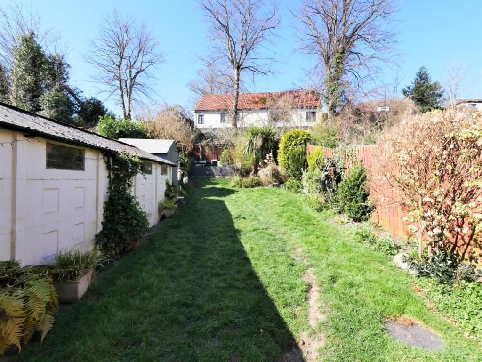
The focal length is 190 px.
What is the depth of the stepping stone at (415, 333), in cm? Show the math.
Edges: (386, 322), (443, 347)
Real size ≈ 57.5 cm
Apparent size = √((443 - 386)² + (347 - 322)²) = 62 px
Depth = focal length · real size / apparent size = 190 · 57.5 / 62 = 176.2 cm
